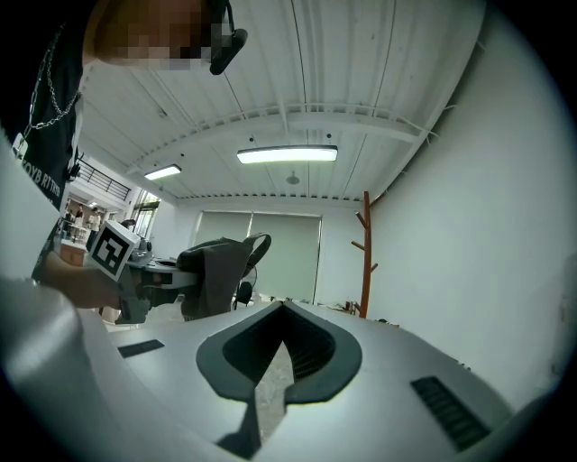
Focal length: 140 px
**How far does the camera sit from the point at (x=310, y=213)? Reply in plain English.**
Approximately 3.00 meters.

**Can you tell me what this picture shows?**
It shows a wide-angle, upward-tilted view of a white-walled room from a gripper camera, with a person close by on the left and a wooden stand in the background.

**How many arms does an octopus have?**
Eight arms

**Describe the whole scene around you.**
You are in a room with white walls, a ribbed white ceiling and bright rectangular ceiling lights. A person in a dark top with a chain stands on the left, near a device bearing a black-and-white square marker. Further back are a chair with dark cloth over it, pale green panels on the far wall and a reddish-brown wooden stand with pegs.

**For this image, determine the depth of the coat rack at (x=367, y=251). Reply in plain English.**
About 0.57 meters from the camera.

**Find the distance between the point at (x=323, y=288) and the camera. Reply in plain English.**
About 2.52 meters.

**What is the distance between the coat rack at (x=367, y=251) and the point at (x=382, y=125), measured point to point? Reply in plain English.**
It comes to 1.41 meters.

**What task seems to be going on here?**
A person seems to be handling gripper equipment, but the exact task isn't clear.

